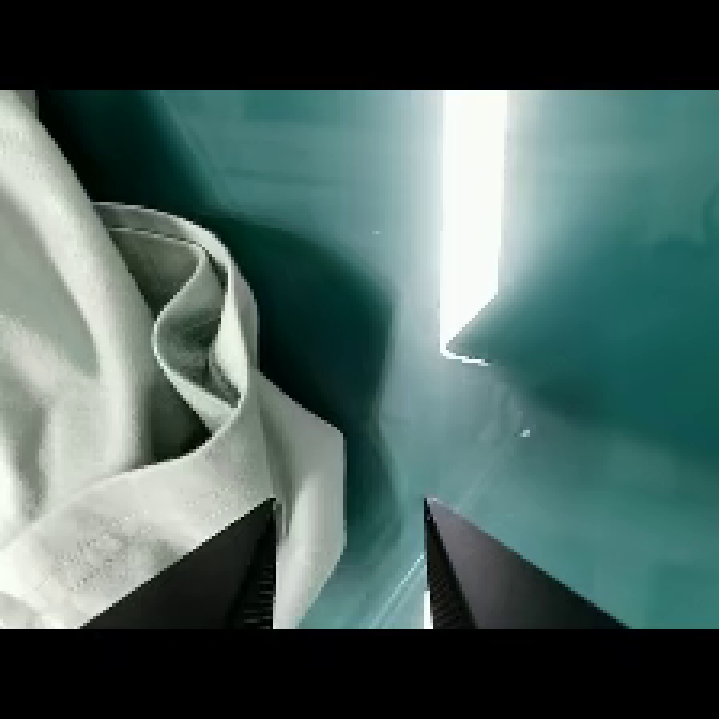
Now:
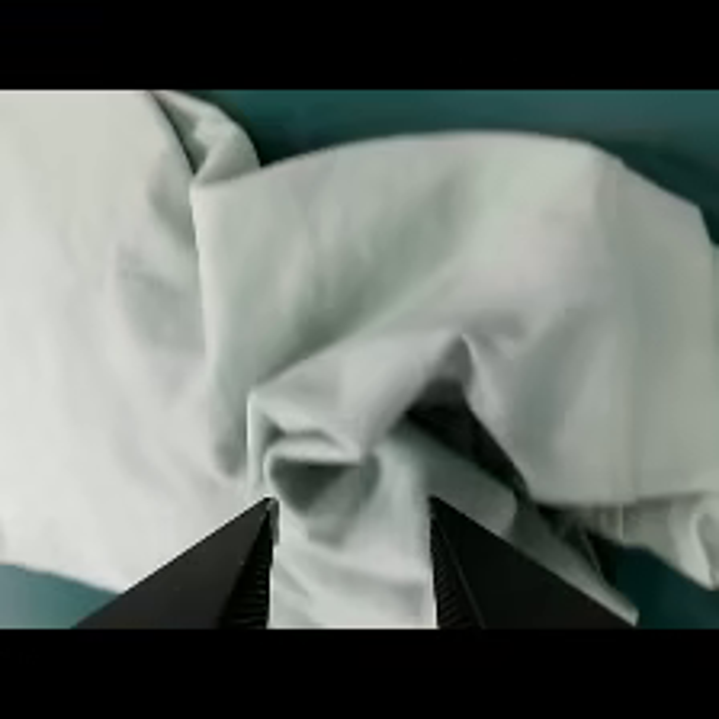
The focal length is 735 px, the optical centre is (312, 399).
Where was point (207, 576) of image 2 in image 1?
on the gripper
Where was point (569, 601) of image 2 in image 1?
on the gripper
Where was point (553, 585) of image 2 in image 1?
on the gripper
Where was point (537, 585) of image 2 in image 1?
on the gripper
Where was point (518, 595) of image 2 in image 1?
on the gripper
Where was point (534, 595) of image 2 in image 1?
on the gripper
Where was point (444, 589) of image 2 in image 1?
on the gripper
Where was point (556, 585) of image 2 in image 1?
on the gripper
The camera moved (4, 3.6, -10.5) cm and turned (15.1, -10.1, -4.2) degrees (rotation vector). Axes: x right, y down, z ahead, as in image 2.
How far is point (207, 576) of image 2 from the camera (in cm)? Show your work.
In image 1: it moves with the camera, so can't triangulate
Depth ≈ 12.4 cm
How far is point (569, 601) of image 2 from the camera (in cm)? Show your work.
In image 1: it moves with the camera, so can't triangulate
Depth ≈ 11.2 cm
